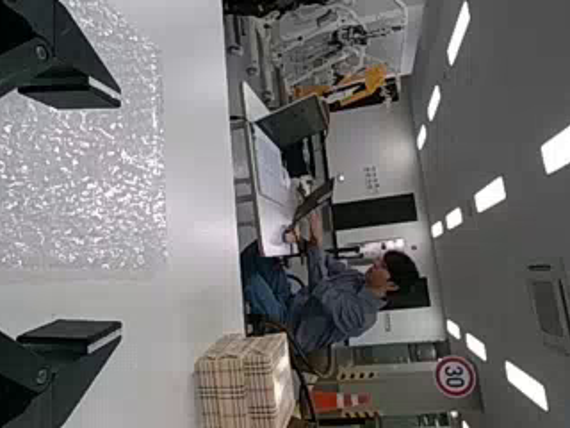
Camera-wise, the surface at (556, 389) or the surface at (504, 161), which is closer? the surface at (556, 389)
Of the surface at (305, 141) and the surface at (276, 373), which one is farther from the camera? the surface at (305, 141)
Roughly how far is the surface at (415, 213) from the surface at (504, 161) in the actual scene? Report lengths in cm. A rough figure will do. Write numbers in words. four hundred six centimetres
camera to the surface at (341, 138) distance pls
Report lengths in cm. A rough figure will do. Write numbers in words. eight hundred sixty-four centimetres
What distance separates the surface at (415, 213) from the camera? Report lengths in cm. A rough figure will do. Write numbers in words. eight hundred fifty-six centimetres
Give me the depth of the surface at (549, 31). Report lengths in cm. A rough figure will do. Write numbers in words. three hundred twenty centimetres
